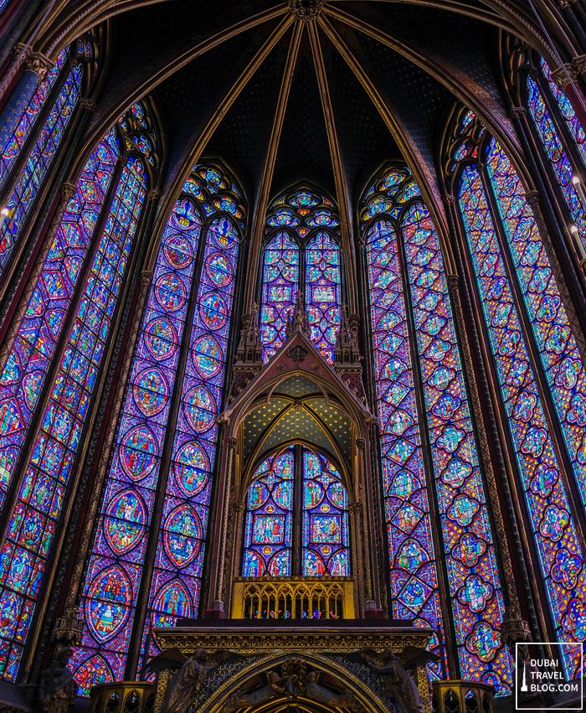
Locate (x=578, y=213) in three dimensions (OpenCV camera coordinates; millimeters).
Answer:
(4307, -2163, 11375)

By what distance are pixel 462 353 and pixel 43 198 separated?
751 cm

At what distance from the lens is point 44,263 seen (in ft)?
38.2

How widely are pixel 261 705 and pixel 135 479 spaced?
4.95 meters

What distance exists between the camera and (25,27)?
1021 cm

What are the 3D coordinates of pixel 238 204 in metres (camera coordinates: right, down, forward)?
(-1.26, -3.49, 17.34)

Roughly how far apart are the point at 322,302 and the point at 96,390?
17.6ft

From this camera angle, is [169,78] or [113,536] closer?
[113,536]

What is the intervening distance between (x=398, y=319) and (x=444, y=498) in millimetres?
4114

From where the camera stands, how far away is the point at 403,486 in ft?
41.8

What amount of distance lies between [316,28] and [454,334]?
7350 mm

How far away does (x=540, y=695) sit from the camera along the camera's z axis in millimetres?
9180

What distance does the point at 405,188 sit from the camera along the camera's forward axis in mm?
17141

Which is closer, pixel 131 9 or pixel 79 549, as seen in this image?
pixel 79 549

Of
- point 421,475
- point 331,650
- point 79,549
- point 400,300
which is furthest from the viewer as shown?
point 400,300

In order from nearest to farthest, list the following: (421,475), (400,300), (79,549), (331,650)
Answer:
(331,650)
(79,549)
(421,475)
(400,300)

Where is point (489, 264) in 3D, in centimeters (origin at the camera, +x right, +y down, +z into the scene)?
(362, -170, 1388)

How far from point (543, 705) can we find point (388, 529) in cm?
379

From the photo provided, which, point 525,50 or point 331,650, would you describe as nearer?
point 331,650

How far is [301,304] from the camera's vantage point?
1239 centimetres

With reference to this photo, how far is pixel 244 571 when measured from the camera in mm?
11914

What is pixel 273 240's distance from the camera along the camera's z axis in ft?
55.6

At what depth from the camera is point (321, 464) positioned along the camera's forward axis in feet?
43.3
